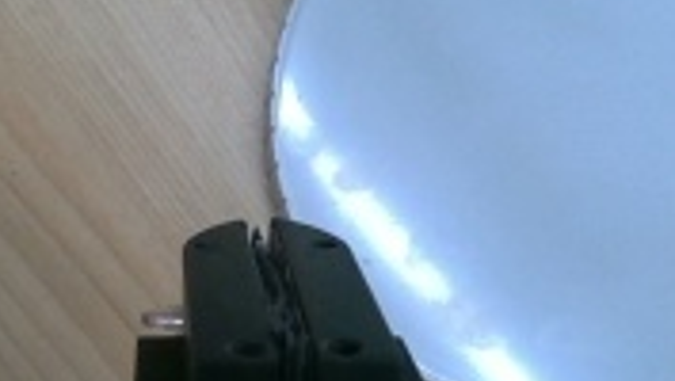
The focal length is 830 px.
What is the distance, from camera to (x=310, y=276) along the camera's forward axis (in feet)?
0.324

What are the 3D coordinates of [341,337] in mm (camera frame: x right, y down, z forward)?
(0, 15, 85)

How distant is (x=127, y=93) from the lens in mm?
239

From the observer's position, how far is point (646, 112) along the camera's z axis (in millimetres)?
252

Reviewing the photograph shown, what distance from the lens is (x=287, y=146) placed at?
0.232m

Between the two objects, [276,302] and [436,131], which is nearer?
[276,302]

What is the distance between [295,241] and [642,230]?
158 millimetres

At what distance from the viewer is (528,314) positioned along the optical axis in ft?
0.778

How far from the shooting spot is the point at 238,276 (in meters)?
0.099

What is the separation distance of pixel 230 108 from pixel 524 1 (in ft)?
0.288

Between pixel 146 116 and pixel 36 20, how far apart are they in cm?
4.4

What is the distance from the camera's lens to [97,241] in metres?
0.233

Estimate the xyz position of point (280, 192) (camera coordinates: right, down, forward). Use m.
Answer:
(-0.016, 0.001, 0.231)

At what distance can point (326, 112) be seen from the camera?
235 mm

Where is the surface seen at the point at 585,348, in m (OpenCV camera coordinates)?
(0.066, 0.044, 0.238)

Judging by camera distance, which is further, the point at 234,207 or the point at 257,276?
the point at 234,207

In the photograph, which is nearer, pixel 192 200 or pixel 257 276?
pixel 257 276

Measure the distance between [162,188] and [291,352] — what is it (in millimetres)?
160

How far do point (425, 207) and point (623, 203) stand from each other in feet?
0.182

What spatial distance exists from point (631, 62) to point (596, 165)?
0.102 feet

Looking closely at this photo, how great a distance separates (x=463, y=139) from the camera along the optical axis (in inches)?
9.51
